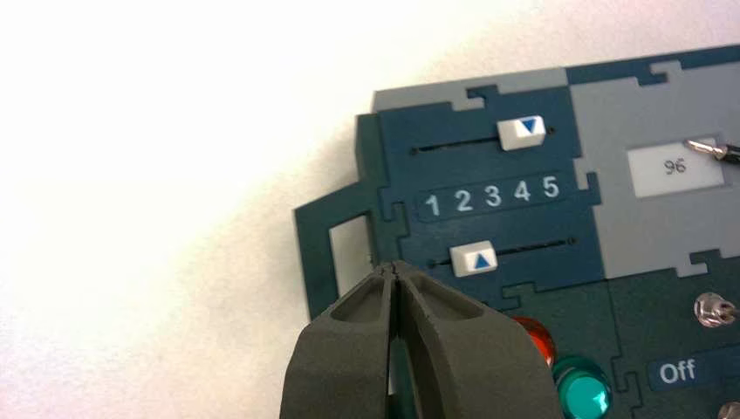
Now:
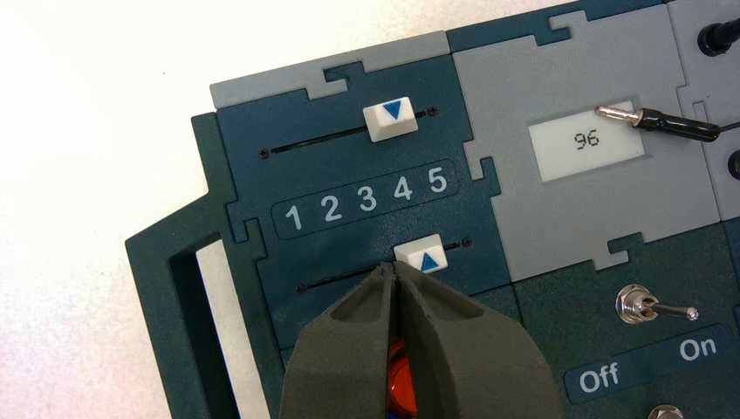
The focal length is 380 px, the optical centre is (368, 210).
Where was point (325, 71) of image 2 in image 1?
[467, 90]
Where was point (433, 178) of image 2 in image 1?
[547, 185]
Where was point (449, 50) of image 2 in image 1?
[567, 82]
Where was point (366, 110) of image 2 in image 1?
[500, 124]
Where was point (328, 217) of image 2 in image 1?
[460, 208]
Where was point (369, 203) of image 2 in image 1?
[494, 200]
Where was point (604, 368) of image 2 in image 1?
[682, 363]
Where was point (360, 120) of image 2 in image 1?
[494, 131]
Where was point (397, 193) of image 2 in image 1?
[518, 194]
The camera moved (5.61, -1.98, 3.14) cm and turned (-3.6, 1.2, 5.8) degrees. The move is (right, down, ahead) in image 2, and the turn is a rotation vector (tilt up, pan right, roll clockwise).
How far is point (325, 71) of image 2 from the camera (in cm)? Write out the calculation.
Match in image 1: (467, 90)
Lens distortion: small
Corrected for the turn = (467, 90) rotated by (3.6, -1.2, -5.8) degrees = (447, 55)
Parallax in x = 447 - 325 = 122 px
Pixels from centre = 447 - 368 = 79 px
Depth = (focal length * move right - pixels from centre * move ahead) / parallax = (380 * 5.61 - 79 * 3.14) / 122 = (2131.8 - 248.06) / 122 = 1883.74 / 122 = 15.4 cm
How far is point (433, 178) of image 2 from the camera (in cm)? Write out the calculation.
Match in image 1: (547, 185)
Lens distortion: small
Corrected for the turn = (547, 185) rotated by (3.6, -1.2, -5.8) degrees = (534, 144)
Parallax in x = 534 - 433 = 101 px
Pixels from centre = 534 - 368 = 166 px
Depth = (focal length * move right - pixels from centre * move ahead) / parallax = (380 * 5.61 - 166 * 3.14) / 101 = (2131.8 - 521.24) / 101 = 1610.56 / 101 = 15.9 cm
